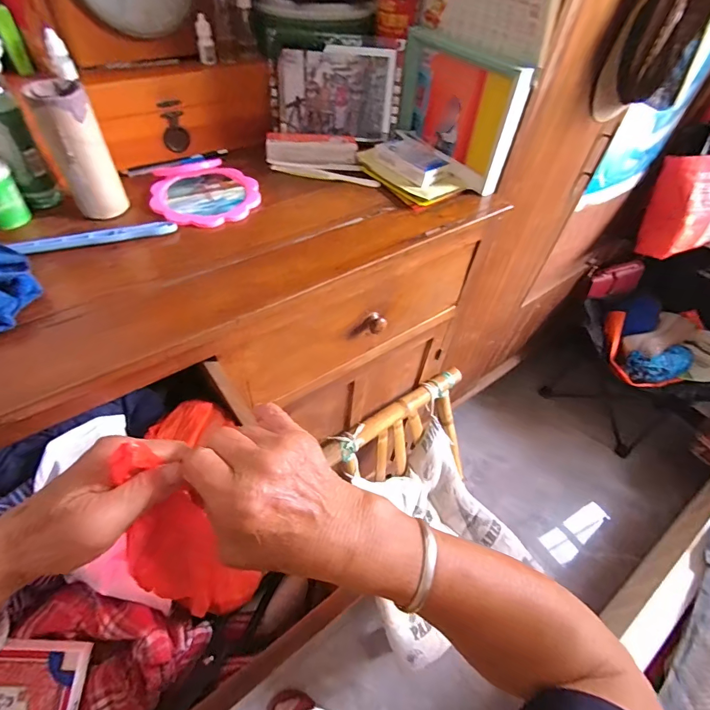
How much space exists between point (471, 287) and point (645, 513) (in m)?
1.338

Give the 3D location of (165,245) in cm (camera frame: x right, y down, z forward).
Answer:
(-24.8, -14.3, 52.7)

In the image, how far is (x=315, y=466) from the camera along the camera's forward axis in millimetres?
265

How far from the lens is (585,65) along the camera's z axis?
57.6cm

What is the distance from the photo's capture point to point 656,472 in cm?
149.8

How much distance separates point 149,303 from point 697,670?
1.073 meters

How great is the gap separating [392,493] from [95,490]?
0.850 meters

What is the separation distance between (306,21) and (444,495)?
3.410ft

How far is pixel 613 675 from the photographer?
0.805 feet

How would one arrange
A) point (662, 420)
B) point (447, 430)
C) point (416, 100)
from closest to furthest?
point (416, 100), point (447, 430), point (662, 420)

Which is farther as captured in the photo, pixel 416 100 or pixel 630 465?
pixel 630 465

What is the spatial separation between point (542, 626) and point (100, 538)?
267 millimetres

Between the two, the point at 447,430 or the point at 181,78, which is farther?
the point at 447,430

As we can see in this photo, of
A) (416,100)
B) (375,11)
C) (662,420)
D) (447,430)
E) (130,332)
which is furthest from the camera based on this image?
(662,420)

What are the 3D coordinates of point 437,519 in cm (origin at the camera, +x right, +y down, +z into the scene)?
(22.3, 44.5, 109.2)

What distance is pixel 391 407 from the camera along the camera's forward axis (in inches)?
35.87

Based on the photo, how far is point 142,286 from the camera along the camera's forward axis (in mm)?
480

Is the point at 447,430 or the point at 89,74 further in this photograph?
the point at 447,430

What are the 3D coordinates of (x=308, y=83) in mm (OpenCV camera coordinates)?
(-74, -433, 642)

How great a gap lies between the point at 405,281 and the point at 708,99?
94.2cm

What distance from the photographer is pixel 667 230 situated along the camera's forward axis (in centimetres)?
106.9

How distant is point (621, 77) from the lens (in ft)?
2.079

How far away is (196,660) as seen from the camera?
378mm
